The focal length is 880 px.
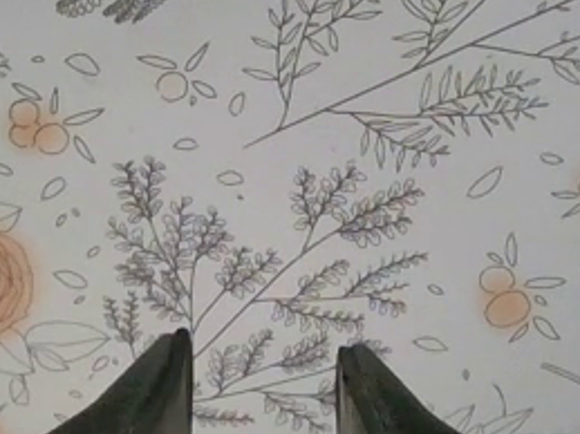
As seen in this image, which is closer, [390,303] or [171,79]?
[171,79]

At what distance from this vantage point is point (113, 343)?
0.263 metres

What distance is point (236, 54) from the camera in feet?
0.756

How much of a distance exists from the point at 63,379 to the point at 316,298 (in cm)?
8.2

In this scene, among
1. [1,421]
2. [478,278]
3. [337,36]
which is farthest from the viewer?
[1,421]

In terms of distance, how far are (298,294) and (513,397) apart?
2.85 inches

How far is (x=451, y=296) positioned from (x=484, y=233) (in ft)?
0.069

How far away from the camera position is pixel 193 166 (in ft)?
0.793

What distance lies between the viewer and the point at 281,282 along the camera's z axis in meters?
0.253

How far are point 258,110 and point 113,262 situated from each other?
62 mm

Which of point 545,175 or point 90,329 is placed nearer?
point 545,175

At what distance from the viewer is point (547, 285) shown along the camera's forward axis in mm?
250

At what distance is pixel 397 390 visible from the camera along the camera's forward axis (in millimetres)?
117

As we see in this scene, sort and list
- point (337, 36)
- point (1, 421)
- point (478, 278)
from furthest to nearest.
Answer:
1. point (1, 421)
2. point (478, 278)
3. point (337, 36)

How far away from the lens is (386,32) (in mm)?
227

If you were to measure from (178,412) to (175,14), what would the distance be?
0.134m

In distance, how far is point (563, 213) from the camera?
242 mm

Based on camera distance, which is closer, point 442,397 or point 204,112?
point 204,112

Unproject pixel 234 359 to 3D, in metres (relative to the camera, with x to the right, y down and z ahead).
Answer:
(-0.017, 0.043, 0.263)

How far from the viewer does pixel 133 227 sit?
24.9cm

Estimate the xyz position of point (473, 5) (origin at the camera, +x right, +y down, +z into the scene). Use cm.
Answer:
(4.6, -5.3, 22.3)

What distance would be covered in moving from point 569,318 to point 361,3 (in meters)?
0.108

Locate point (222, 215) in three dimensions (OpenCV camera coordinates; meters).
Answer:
(-0.019, 0.000, 0.247)
